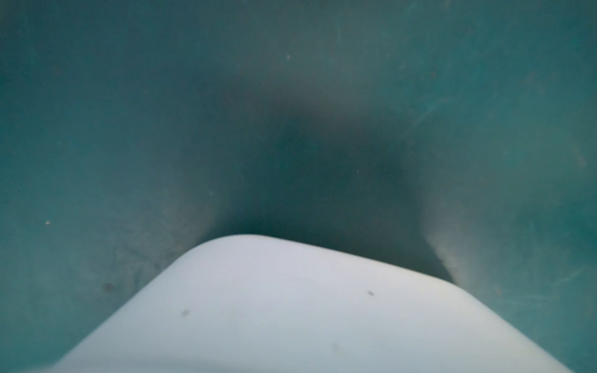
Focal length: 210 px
What distance is pixel (141, 49) from the camera at?
A) 0.110 meters
B) 0.066 meters
B
If you measured from the camera, would pixel (105, 159) or pixel (107, 302) be closer?
A) pixel (107, 302)
B) pixel (105, 159)
B
How far away does pixel (159, 21) sit from the point where this was shot?
A) 0.042 meters
B) 0.064 meters
B
